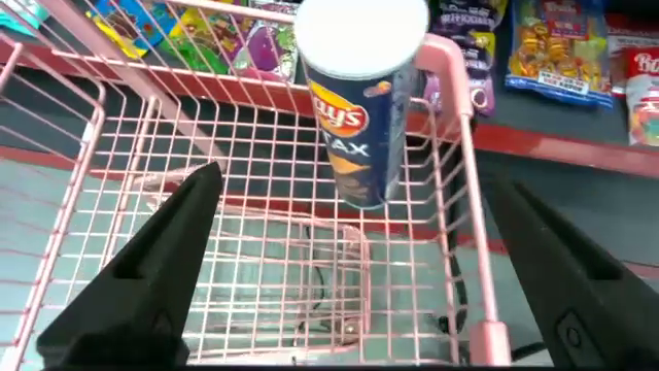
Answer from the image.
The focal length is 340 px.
distance from camera to the point at (327, 64) (inches): 6
the point at (622, 27) observed depth (inches): 23
the point at (547, 36) range from camera (inches): 21
the point at (622, 27) to the point at (547, 36) straight line (inches): 7
distance camera to the point at (592, 158) (inches): 20
